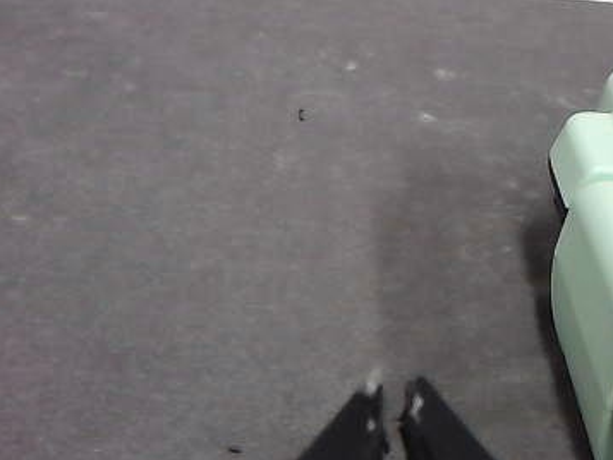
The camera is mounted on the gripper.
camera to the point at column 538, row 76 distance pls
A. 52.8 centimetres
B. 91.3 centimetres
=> A
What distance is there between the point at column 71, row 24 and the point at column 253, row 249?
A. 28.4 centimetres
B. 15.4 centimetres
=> A
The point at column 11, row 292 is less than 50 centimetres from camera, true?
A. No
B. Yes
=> B
